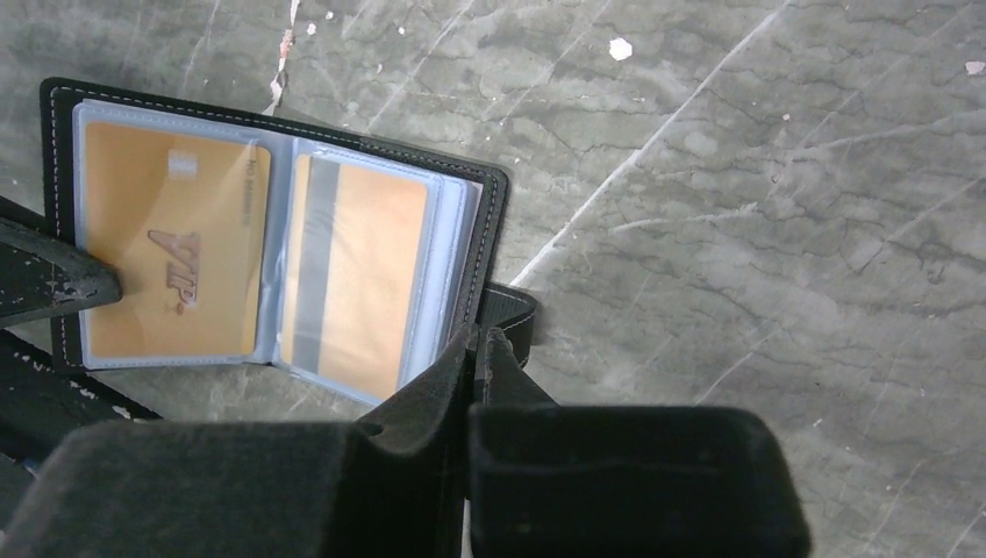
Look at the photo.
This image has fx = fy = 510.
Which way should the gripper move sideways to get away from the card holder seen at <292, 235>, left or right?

Right

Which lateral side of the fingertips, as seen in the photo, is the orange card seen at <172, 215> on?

Left

